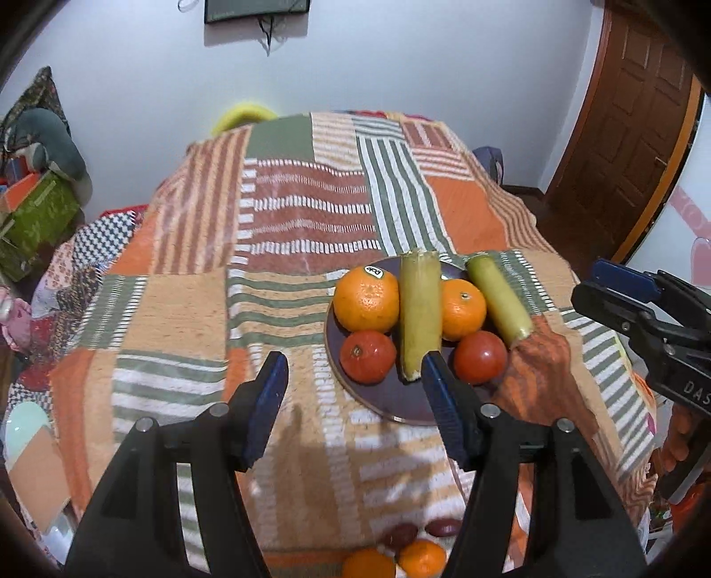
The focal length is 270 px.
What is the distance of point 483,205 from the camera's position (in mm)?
419

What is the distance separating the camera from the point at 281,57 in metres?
0.77

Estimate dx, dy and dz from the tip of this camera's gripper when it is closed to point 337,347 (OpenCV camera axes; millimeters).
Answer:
(-17, 21, 118)

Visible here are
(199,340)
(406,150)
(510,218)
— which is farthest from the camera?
(406,150)

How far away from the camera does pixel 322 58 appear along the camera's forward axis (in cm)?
82.4

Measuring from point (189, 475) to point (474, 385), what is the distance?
0.877 ft

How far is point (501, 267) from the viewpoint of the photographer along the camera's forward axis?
13.43 inches

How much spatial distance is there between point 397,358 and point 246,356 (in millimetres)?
146

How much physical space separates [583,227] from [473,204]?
5.979 feet

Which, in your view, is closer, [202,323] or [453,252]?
[202,323]

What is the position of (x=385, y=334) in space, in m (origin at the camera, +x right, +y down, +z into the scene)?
(0.027, 0.045, 0.252)

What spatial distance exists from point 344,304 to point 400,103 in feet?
4.08

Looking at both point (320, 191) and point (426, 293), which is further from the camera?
point (320, 191)

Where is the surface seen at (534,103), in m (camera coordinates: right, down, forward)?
(1.143, -1.174, 1.165)

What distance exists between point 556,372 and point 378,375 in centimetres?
20.3

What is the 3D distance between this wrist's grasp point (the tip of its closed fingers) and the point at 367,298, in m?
0.11

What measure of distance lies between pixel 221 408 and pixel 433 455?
18.5 cm

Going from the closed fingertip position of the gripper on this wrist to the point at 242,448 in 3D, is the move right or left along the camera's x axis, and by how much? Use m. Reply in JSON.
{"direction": "left", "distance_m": 0.032}

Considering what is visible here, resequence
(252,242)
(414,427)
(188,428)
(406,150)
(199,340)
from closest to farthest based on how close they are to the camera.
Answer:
1. (188,428)
2. (414,427)
3. (199,340)
4. (252,242)
5. (406,150)

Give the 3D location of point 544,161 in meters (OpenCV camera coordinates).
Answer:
(1.469, -0.980, 1.589)

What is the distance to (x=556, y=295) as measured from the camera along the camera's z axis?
1.041 ft

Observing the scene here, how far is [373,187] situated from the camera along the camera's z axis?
1.336 feet

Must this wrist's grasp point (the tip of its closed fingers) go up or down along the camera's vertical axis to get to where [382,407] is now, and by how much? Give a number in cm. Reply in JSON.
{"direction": "down", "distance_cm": 6.5}

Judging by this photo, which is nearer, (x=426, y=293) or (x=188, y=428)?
(x=188, y=428)

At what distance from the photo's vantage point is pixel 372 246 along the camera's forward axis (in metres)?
0.36

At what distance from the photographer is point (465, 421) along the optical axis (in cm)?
7.1

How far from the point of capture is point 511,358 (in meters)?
0.24
